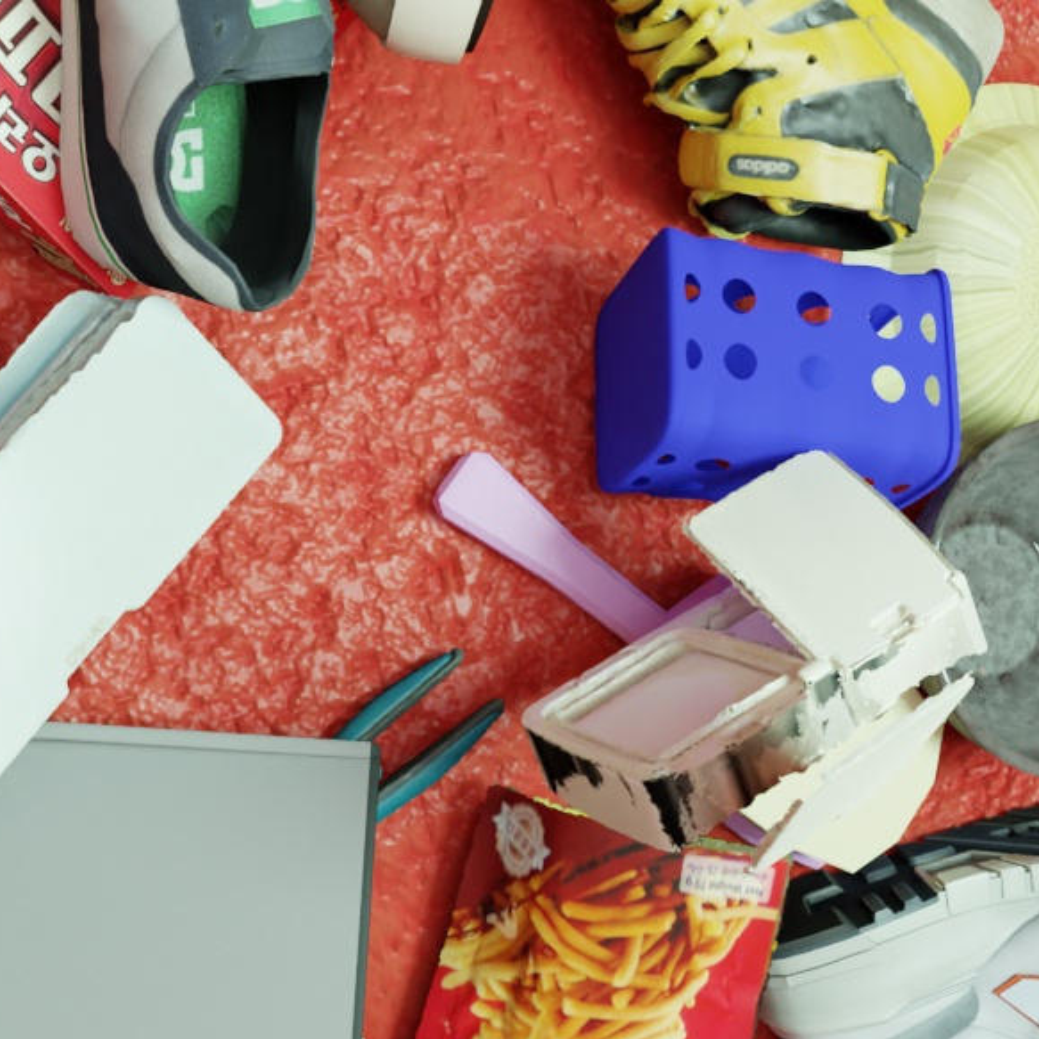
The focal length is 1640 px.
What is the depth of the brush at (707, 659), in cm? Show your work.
Opposite edges: (448, 474), (898, 838)
True span across the line of sight: about 22.5 cm
Span in the image = sqrt((898 - 448)^2 + (838 - 474)^2) = 579 px
Depth = focal length * true span / span in the image = 1640 * 22.5 / 579 = 63.7 cm
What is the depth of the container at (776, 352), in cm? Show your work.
Opposite edges: (595, 375), (958, 375)
True span across the line of sight: about 13.7 cm
Span in the image = 958 - 595 = 363 px
Depth = focal length * true span / span in the image = 1640 * 13.7 / 363 = 61.9 cm
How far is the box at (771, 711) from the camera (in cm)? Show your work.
Opposite edges: (911, 521), (633, 840)
True span across the line of sight: about 13.5 cm
Span in the image = sqrt((911 - 633)^2 + (840 - 521)^2) = 423 px
Depth = focal length * true span / span in the image = 1640 * 13.5 / 423 = 52.3 cm
